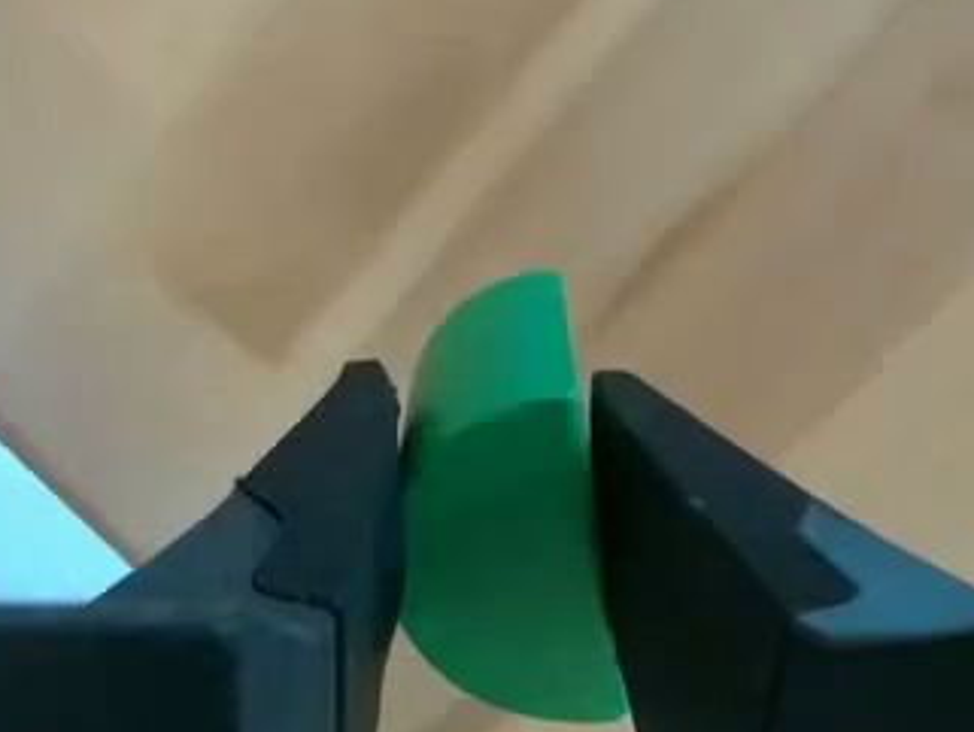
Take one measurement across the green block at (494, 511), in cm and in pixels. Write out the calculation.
Actual size ~ 4.6 cm
Edges: (467, 298), (521, 711)
Size in pixels = sqrt((521 - 467)**2 + (711 - 298)**2) = 417 px
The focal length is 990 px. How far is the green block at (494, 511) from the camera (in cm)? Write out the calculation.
Distance from the camera = focal length * actual size / size in pixels = 990 * 4.6 / 417 = 10.9 cm
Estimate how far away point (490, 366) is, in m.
0.10
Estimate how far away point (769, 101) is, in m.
0.19
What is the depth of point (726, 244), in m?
0.19
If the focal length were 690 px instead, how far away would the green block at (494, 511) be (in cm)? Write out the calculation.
Distance from the camera = focal length * actual size / size in pixels = 690 * 4.6 / 417 = 7.6 cm
